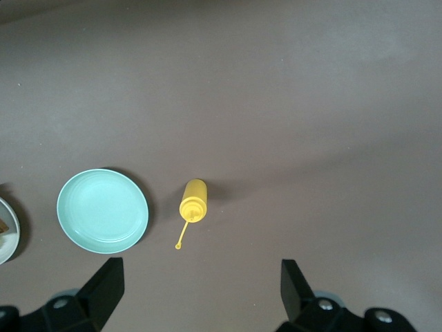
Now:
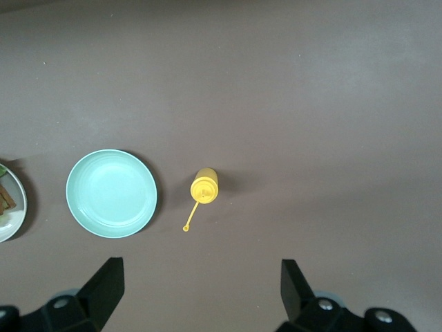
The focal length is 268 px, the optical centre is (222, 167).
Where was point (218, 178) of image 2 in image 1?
[207, 189]
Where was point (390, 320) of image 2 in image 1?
on the gripper
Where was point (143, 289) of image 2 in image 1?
[144, 297]
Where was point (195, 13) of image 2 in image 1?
[171, 22]
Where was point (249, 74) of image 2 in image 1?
[232, 82]
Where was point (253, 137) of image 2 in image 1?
[240, 146]
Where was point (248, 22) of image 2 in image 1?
[227, 28]
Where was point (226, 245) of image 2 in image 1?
[220, 251]
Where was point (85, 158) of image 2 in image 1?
[72, 179]
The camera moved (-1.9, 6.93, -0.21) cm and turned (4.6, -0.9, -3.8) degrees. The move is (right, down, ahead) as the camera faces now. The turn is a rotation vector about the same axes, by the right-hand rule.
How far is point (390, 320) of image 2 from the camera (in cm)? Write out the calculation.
Match in image 1: it moves with the camera, so can't triangulate
Depth by eye ≈ 9.2 cm
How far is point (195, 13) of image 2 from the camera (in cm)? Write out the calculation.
Match in image 1: (171, 22)
Lens distortion: small
With the camera's turn undone = (171, 22) rotated by (-4.6, 0.9, 3.8) degrees = (186, 46)
Shift in y = 46 − 13 = 33 px
Pixels from centre = 46 − 167 = -121 px
Depth = (focal length × move down − pixels from centre × move ahead) / shift = (268 × 6.93 − (-121) × (-0.21)) / 33 = (1857.24 − 25.41) / 33 = 1831.83 / 33 = 55.5 cm
